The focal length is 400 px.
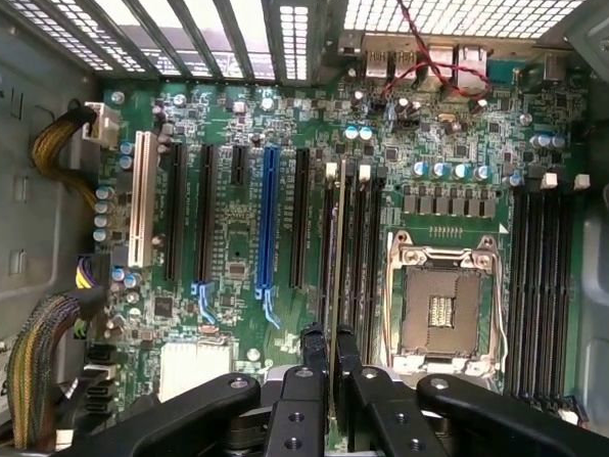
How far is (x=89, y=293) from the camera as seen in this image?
0.202 m

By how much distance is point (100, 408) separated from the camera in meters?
0.254

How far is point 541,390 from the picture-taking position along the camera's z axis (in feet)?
0.856

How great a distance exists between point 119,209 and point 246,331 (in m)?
0.117

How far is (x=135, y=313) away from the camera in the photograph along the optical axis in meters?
0.264

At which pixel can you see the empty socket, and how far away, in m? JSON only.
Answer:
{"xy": [446, 307], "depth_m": 0.263}

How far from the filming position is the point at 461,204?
25.9 centimetres

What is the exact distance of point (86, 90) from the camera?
0.255 metres

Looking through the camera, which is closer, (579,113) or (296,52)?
(296,52)

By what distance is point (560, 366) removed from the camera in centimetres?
26.1

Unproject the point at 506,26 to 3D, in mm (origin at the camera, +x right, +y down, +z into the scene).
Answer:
(108, -108, 216)

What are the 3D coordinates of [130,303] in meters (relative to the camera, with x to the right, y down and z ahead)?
(-0.116, 0.050, 0.263)

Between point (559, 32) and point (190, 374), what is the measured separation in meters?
0.294

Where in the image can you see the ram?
(338, 239)

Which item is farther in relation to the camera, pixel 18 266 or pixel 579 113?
pixel 579 113

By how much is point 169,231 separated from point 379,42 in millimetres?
173

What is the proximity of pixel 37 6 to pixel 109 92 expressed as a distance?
8.7cm

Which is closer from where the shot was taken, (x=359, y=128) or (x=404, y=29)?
(x=404, y=29)

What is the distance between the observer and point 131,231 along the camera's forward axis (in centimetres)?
24.8
